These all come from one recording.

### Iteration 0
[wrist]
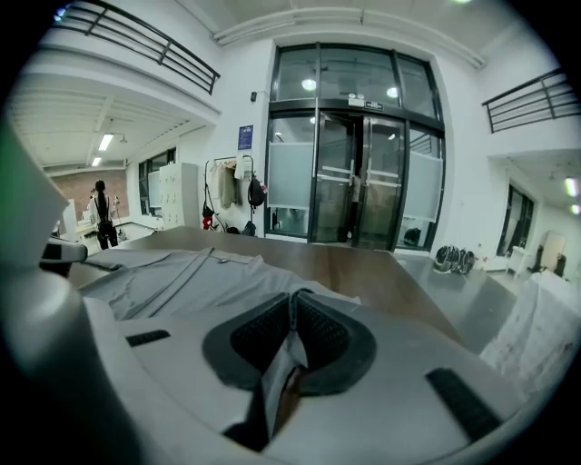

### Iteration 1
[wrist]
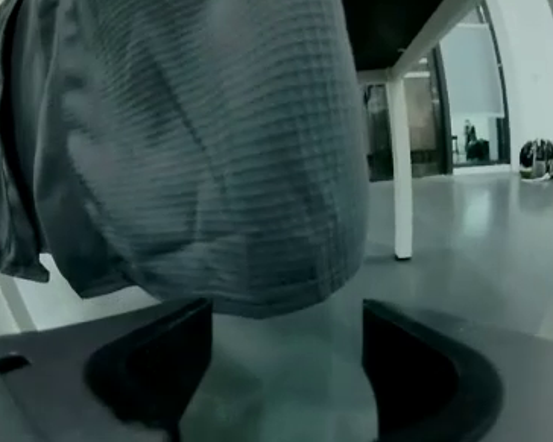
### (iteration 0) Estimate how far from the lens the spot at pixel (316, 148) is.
2.18 m

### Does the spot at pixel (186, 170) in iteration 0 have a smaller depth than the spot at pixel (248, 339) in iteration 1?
no

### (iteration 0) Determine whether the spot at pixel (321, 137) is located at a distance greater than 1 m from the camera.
yes

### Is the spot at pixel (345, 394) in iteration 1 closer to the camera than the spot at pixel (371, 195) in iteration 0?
yes

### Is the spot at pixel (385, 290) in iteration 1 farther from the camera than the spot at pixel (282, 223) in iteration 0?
no

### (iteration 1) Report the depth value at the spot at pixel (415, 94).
2.18 m

